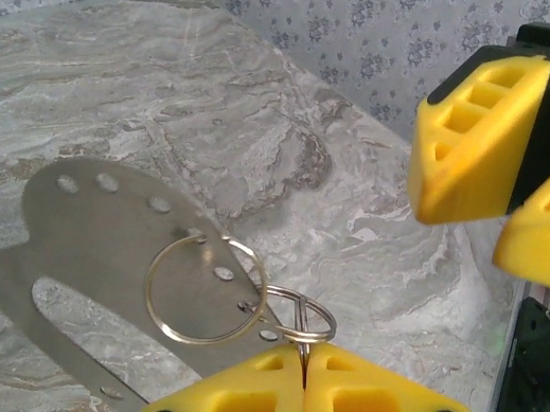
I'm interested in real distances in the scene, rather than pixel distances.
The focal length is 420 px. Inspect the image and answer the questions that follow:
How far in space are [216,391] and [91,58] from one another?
0.558 metres

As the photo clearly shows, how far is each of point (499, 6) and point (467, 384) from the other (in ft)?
1.648

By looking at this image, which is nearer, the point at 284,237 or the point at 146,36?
the point at 284,237

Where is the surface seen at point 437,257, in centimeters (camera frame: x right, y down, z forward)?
(20.6, 6.6, 51.5)

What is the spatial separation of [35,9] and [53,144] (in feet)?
0.851

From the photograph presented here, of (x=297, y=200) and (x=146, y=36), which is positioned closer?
(x=297, y=200)

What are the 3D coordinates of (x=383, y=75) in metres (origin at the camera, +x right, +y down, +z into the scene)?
(0.187, -0.225, 0.711)

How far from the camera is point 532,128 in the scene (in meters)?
0.133

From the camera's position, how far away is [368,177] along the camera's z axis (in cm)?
57.0

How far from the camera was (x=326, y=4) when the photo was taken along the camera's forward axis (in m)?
0.707

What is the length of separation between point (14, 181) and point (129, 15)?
13.58 inches

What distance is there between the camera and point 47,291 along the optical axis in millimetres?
342

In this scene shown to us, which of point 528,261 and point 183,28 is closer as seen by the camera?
point 528,261

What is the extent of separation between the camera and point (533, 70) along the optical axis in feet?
0.411

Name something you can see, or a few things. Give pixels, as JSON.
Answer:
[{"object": "larger keyring", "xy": [205, 289]}, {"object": "thin grey metal strip", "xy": [101, 225]}]

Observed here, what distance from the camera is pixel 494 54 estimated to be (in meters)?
0.138

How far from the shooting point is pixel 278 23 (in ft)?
2.543

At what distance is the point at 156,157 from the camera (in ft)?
1.536
